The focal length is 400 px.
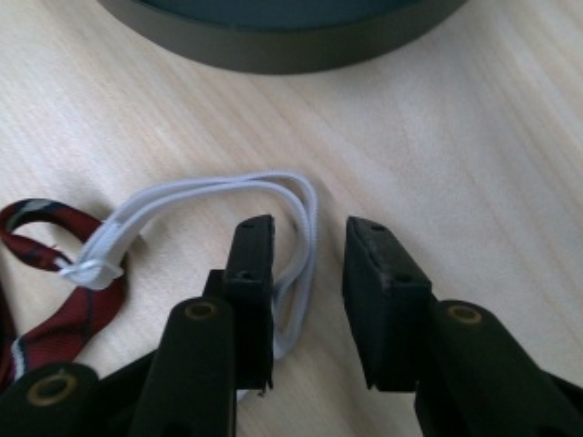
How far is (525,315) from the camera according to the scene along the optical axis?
116 mm

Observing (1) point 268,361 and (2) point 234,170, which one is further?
(2) point 234,170

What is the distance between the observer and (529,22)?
11.5 centimetres

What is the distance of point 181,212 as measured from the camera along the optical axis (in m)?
0.112

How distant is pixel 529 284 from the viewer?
11.6cm

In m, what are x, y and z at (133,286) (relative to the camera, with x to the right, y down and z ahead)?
(-0.046, 0.020, 0.112)

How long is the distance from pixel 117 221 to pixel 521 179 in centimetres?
11.1

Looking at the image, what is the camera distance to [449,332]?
64 mm

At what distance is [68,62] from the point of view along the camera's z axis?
110 mm

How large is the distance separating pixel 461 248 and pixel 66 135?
11.8 cm

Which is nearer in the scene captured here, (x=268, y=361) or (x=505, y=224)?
(x=268, y=361)

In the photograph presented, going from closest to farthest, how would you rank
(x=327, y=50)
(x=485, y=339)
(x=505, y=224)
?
(x=485, y=339) → (x=327, y=50) → (x=505, y=224)

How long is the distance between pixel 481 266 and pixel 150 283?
0.312 ft

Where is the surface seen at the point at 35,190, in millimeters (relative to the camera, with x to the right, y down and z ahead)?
(-74, -8, 110)

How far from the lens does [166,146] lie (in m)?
0.111

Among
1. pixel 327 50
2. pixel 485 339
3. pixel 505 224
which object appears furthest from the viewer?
pixel 505 224

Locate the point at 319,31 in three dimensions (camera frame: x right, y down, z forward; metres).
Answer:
(0.006, -0.040, 0.085)

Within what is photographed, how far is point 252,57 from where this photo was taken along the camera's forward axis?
0.322 ft

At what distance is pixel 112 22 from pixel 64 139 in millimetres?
36

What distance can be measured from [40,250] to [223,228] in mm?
47

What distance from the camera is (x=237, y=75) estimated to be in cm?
11.2

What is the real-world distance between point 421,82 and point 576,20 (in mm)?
46

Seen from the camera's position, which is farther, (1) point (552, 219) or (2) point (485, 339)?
(1) point (552, 219)
